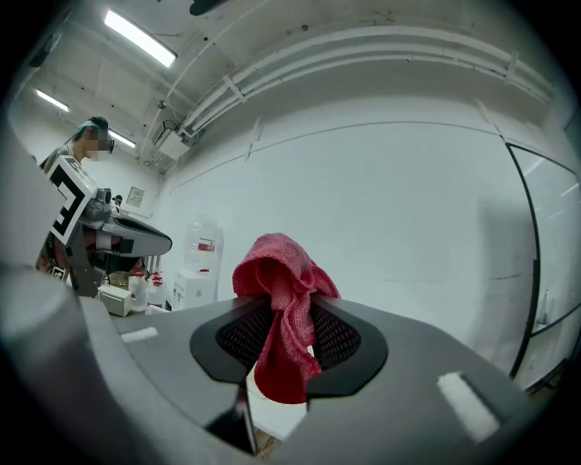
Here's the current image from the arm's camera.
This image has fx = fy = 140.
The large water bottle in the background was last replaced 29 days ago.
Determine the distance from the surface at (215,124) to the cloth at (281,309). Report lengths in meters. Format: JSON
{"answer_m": 3.51}
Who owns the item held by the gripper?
Can't tell from the photo
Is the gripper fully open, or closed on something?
Closed on something
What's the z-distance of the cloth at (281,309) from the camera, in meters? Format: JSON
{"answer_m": 0.09}
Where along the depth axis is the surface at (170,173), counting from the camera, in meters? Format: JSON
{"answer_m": 3.25}
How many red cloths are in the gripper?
One
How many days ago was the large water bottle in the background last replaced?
29 days ago
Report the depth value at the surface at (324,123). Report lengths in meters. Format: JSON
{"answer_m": 0.99}
